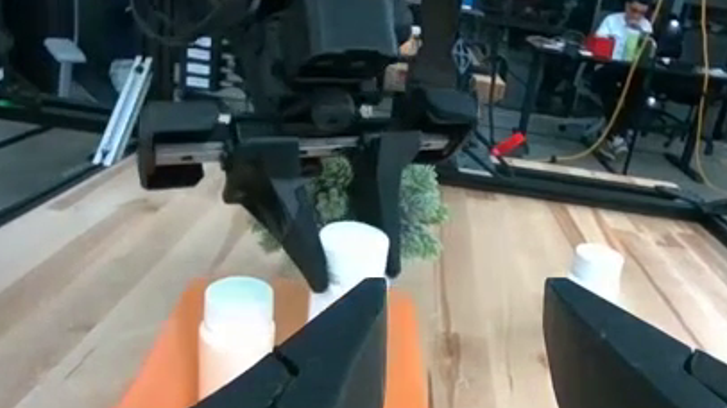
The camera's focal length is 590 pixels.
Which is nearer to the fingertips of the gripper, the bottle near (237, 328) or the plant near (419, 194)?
The bottle
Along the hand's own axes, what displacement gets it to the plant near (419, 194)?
Left by 0.5 inches, down by 3.1 inches and forward by 11.6 inches
